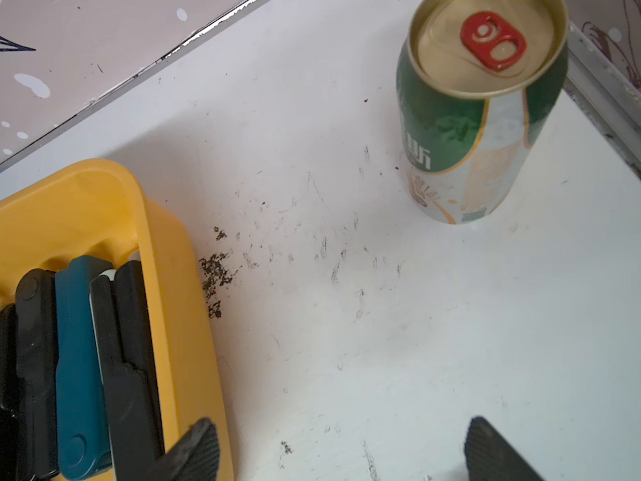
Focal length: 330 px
> Which way should you move, and how far in each direction, so you point directly at the can seen at [480, 73]? Reply in plain English.
Relative to where the gripper currently aims, the can seen at [480, 73] lies 1.9 inches right and 3.5 inches up.
> Along the approach direction, how far must the gripper still advance to reach the can seen at [480, 73]? Reply in plain English.
Only counting the approach direction, the can seen at [480, 73] is forward of the fingertip plane by 2.7 inches.
